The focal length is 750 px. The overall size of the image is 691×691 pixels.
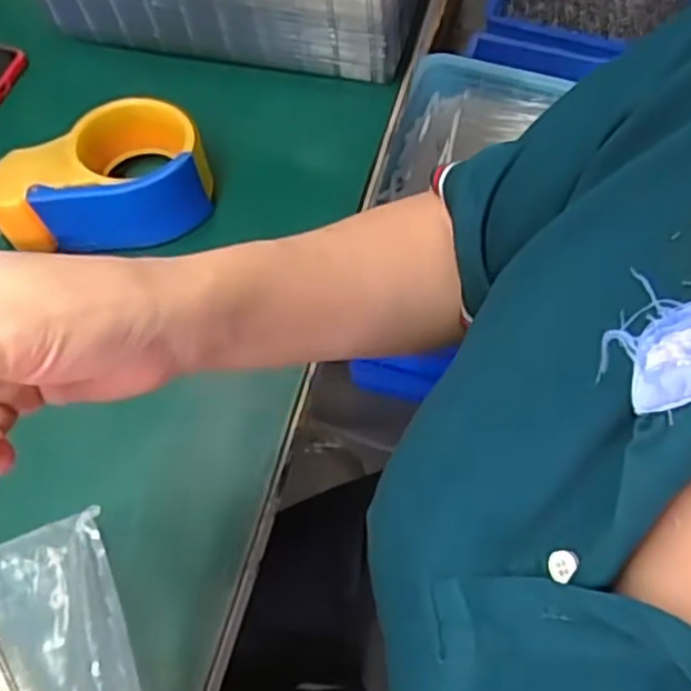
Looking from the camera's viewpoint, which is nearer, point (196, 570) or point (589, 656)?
point (589, 656)

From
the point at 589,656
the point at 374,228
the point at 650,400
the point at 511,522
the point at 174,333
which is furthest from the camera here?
the point at 374,228

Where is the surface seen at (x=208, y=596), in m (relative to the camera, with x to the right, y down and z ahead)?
(-0.098, 0.181, 0.568)

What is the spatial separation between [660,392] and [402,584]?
0.14 m

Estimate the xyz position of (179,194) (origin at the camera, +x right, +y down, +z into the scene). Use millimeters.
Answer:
(-108, -99, 497)

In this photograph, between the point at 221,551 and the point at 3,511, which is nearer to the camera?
the point at 3,511

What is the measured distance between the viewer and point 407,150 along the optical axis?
94.2 cm

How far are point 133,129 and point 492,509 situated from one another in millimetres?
381

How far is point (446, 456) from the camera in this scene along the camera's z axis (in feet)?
0.95

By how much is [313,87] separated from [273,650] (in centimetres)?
42.0

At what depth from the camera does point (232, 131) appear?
0.65 meters

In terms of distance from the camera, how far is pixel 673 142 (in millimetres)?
232

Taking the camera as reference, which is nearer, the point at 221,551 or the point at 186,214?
the point at 186,214

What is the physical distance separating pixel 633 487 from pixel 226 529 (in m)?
0.43

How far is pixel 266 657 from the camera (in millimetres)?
545

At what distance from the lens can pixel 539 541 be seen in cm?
24.9

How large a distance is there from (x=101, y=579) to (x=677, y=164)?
335mm

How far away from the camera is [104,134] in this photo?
1.685 ft

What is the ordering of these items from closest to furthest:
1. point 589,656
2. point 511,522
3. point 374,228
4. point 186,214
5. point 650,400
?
1. point 650,400
2. point 589,656
3. point 511,522
4. point 374,228
5. point 186,214

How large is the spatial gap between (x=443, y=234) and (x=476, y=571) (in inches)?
7.03

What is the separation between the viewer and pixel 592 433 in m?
0.23

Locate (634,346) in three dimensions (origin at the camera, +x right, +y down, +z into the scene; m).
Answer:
(0.077, 0.000, 0.195)

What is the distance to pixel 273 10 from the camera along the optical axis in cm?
52.8
